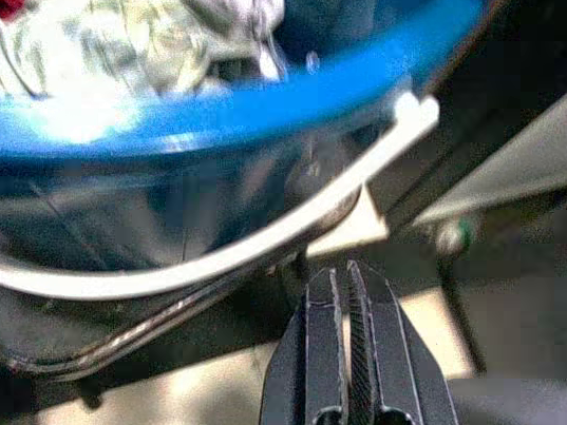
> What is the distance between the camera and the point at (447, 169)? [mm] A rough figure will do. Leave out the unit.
659
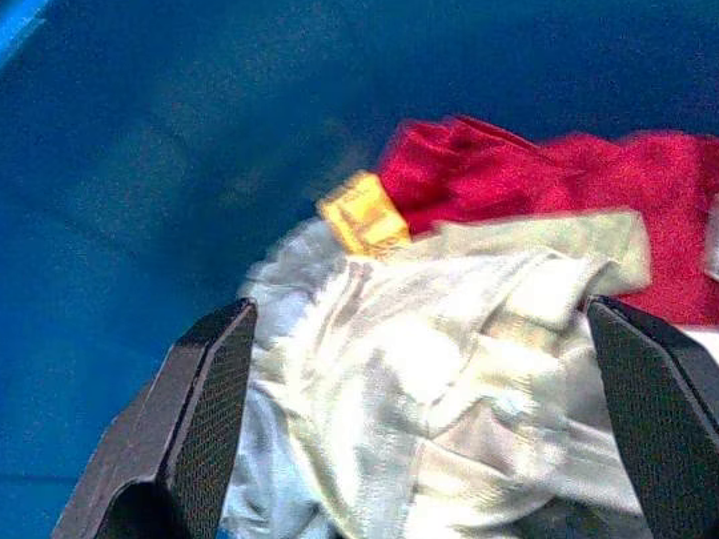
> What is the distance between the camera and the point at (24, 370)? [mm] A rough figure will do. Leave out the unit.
173
